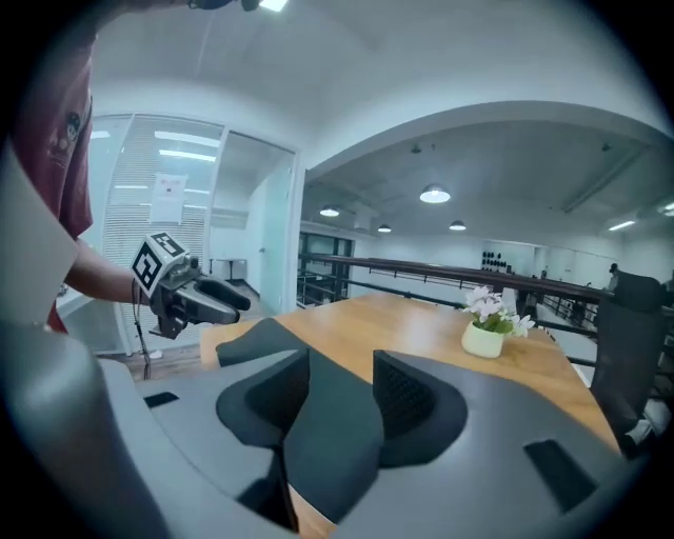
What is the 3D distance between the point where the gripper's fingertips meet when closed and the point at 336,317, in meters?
0.535

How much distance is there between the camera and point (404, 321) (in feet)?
2.018

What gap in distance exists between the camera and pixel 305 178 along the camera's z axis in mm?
2262

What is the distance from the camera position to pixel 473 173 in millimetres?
2959

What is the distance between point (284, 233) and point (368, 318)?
70.71 inches

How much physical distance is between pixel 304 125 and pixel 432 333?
2887mm

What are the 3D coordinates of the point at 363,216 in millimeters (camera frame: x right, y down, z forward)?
(792, -2000, 5443)

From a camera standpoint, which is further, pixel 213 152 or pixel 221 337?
pixel 213 152

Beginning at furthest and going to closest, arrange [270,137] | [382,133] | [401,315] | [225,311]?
[270,137] → [382,133] → [401,315] → [225,311]

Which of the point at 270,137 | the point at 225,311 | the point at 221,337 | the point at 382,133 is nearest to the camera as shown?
the point at 225,311

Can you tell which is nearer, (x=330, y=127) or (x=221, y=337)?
(x=221, y=337)

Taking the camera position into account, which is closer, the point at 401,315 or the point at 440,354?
the point at 440,354

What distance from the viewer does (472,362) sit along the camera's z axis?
0.326 meters

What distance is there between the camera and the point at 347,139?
4.940 ft

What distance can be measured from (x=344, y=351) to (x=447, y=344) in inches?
13.12

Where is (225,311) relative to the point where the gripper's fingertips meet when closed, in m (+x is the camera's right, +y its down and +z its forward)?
(-0.151, 0.000, 0.079)

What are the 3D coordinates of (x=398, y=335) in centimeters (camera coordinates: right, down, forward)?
(19.3, 21.3, 50.1)

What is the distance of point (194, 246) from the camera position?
1352 millimetres

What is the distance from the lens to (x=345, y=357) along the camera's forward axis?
1.219 feet

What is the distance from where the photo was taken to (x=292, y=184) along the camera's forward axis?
191.6 centimetres

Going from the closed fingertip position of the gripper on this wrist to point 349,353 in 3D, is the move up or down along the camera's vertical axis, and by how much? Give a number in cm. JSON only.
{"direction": "down", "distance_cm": 15.8}

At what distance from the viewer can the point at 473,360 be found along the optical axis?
333 mm

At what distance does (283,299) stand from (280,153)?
215.2cm

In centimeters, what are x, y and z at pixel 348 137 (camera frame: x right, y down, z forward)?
(7.4, -154.5, 149.3)

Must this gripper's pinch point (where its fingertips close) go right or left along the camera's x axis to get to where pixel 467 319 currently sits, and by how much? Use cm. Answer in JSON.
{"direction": "right", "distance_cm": 61.4}

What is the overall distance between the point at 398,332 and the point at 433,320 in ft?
0.743

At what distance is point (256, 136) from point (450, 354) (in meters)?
2.603
